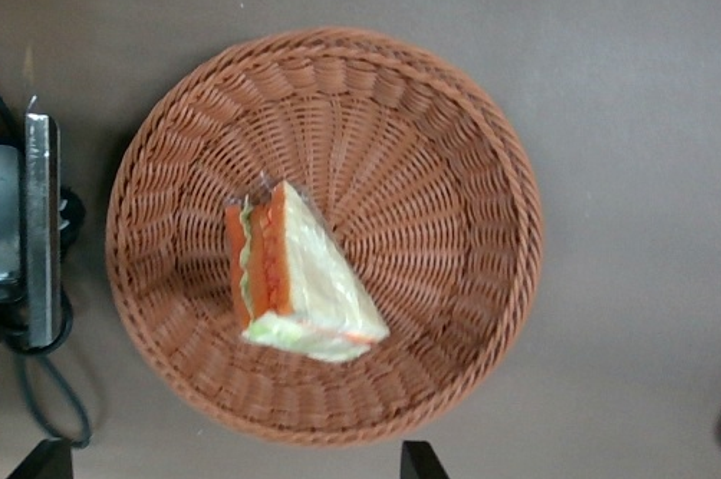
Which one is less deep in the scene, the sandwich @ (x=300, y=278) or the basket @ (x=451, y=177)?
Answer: the sandwich
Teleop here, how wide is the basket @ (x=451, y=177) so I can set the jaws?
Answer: 29 cm
